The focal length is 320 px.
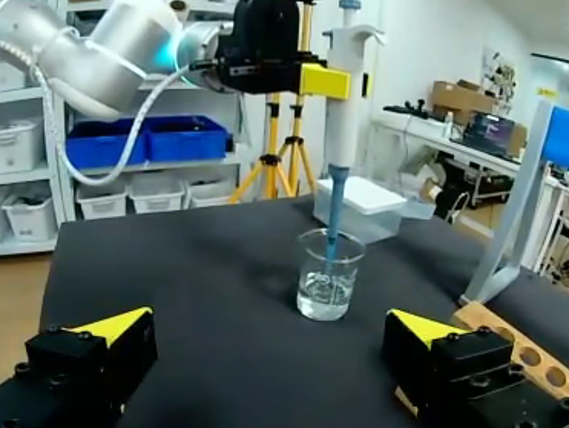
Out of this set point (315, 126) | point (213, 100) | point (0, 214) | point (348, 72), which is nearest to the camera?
point (348, 72)

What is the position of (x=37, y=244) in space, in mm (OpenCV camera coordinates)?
(-1366, 188, 1411)

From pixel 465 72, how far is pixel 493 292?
3856 mm

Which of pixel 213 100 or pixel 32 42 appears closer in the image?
pixel 32 42

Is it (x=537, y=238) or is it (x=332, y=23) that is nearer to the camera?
(x=537, y=238)

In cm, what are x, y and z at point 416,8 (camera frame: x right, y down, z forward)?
(133.3, -200.8, 253.7)

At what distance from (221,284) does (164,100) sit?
189.4 centimetres

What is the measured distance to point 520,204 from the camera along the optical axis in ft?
1.007

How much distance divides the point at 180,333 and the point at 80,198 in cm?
160.5

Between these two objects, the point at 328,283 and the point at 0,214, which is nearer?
the point at 328,283

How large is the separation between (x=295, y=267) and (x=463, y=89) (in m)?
3.266

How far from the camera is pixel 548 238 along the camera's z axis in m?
1.422

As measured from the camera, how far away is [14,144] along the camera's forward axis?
115.3 cm

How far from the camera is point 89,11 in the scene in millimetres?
1174

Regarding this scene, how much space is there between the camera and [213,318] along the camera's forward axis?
0.322 metres

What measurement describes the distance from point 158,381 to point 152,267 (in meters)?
0.181

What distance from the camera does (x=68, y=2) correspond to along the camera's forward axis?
1.017m

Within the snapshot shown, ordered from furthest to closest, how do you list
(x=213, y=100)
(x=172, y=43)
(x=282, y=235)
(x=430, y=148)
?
1. (x=430, y=148)
2. (x=213, y=100)
3. (x=282, y=235)
4. (x=172, y=43)

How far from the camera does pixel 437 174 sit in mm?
2896

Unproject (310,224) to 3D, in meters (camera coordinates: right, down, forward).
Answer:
(0.044, 0.018, 0.545)

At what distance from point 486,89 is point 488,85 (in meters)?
0.077

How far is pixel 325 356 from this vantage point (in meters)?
0.287

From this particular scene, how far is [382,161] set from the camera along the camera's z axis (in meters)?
2.952
